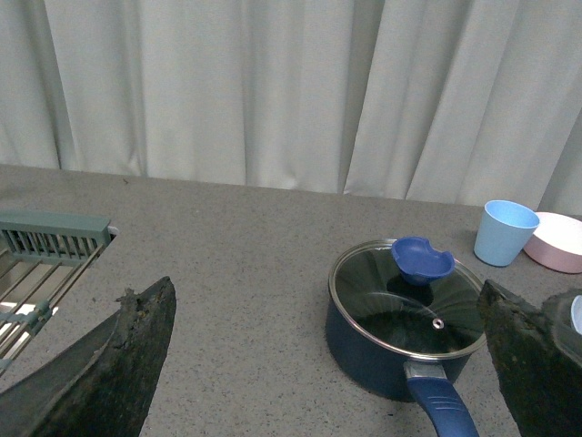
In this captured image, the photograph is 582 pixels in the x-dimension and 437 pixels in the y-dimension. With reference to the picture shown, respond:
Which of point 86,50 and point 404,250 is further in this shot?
point 86,50

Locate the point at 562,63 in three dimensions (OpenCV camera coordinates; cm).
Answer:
(43.4, -25.7, 57.4)

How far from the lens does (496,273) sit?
0.559 meters

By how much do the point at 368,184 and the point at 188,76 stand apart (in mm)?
385

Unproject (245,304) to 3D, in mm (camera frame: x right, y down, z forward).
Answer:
(-59, 102, 467)

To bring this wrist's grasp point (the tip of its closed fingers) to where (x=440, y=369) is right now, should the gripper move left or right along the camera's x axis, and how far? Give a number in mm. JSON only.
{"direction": "right", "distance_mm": 122}

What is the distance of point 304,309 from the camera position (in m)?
0.465

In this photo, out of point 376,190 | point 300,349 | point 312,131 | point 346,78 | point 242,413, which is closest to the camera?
point 242,413

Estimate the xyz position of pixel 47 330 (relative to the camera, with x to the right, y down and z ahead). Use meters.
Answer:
(-0.285, 0.123, 0.421)

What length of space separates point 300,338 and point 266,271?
12.6 centimetres

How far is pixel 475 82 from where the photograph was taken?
23.04 inches

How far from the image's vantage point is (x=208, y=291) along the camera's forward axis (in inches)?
18.95

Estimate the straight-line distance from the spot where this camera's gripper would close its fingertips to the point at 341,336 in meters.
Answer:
0.288

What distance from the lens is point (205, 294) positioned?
47.6 cm

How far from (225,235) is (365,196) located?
0.991 ft

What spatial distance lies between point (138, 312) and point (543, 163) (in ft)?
2.602

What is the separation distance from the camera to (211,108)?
65.0cm

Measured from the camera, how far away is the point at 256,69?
2.033 ft

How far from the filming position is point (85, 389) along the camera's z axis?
0.063m

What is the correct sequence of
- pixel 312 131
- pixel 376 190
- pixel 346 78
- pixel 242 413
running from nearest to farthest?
pixel 242 413, pixel 346 78, pixel 312 131, pixel 376 190

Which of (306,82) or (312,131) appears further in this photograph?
(312,131)

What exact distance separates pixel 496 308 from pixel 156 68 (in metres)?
0.666

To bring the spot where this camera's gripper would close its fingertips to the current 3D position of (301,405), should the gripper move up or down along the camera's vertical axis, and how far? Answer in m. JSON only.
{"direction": "down", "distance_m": 0.161}

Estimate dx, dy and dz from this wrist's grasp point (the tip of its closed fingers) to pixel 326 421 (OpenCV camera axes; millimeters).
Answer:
(25, 170, 245)

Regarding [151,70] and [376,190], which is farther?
[376,190]

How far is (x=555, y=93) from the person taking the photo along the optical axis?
598 millimetres

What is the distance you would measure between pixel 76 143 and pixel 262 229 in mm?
417
